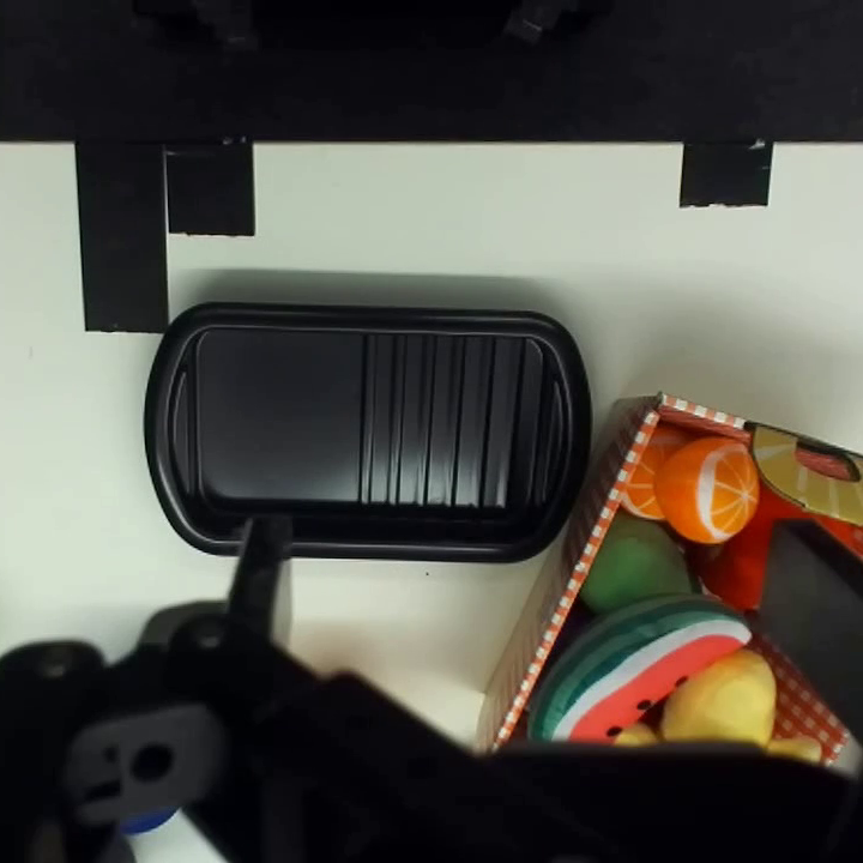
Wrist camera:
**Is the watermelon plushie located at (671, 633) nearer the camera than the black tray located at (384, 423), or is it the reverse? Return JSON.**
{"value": "watermelon plushie"}

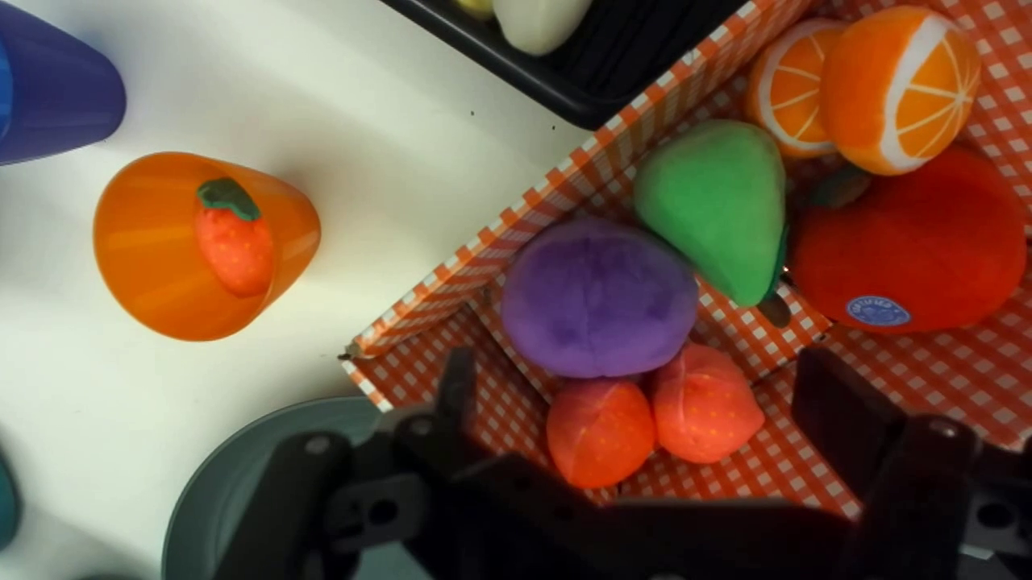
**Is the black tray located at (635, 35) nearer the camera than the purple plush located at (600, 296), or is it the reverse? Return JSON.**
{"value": "purple plush"}

